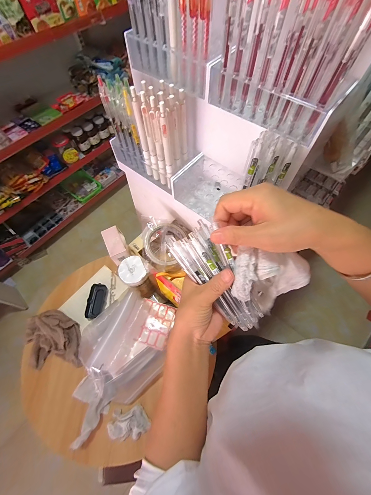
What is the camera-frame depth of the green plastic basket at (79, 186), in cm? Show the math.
Edges: (70, 176), (94, 196)
Physical size across the line of sight: about 24.1 cm
Apparent size = sqrt((94 - 70)^2 + (196 - 176)^2) = 31 px
Focal length: about 210 px
Depth = focal length * physical size / apparent size = 210 * 24.1 / 31 = 163.3 cm
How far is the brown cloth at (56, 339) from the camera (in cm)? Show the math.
Edges: (41, 312), (41, 368)
Physical size across the line of sight: about 16.7 cm
Apparent size = 368 - 312 = 56 px
Depth = focal length * physical size / apparent size = 210 * 16.7 / 56 = 62.6 cm
